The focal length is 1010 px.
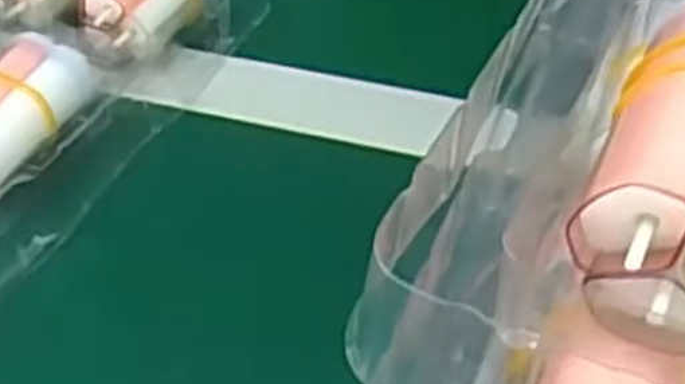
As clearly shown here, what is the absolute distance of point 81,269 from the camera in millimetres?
347

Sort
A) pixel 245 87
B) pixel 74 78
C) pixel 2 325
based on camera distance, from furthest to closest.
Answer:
pixel 245 87
pixel 74 78
pixel 2 325

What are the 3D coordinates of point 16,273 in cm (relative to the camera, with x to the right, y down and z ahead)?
(-10.8, 2.7, 32.6)

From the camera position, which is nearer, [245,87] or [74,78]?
[74,78]

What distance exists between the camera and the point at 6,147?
0.34 m

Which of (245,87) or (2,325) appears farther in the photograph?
(245,87)

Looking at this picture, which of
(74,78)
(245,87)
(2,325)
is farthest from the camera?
(245,87)

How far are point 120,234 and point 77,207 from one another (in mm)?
22

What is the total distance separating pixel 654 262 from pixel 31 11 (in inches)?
12.61

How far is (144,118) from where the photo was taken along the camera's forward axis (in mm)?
380

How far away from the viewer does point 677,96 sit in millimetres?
181

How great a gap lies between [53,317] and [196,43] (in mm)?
158

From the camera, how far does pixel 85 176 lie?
363 mm

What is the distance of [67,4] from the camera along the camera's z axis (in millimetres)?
424

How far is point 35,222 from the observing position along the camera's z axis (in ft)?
1.13

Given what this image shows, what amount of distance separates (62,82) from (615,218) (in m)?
0.24

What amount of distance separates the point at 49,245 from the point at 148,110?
7.2 cm

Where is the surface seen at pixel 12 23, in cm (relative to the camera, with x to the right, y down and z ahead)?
(-14.2, -7.3, 42.8)

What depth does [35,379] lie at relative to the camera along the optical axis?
30.3 cm

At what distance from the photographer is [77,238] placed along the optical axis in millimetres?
348

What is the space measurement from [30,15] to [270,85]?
0.11 metres

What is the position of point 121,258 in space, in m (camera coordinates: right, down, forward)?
(-0.081, 0.024, 0.367)
